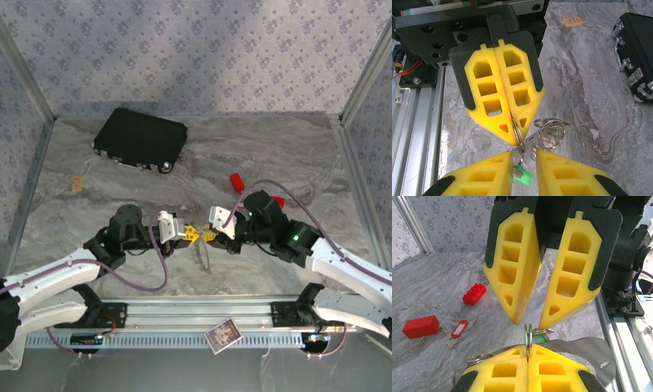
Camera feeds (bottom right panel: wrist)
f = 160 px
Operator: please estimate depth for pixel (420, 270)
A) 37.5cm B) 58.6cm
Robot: B
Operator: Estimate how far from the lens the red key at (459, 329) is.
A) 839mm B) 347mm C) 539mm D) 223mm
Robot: B
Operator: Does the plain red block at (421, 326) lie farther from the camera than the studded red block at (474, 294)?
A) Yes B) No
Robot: B
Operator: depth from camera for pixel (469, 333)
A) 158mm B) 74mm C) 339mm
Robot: C
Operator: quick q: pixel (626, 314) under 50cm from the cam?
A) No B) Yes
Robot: B
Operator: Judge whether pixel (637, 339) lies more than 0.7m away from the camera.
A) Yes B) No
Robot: B
